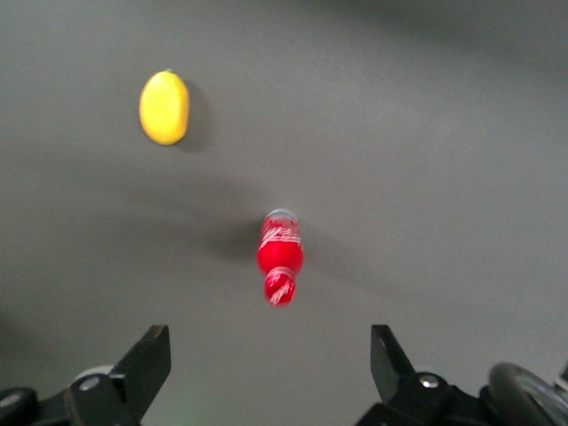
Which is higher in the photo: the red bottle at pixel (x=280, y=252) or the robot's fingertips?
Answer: The red bottle at pixel (x=280, y=252)
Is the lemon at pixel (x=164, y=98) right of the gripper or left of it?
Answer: Left
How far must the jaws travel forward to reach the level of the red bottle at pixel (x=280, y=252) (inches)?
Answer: 7.0in
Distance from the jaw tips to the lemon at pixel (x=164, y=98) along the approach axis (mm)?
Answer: 246mm
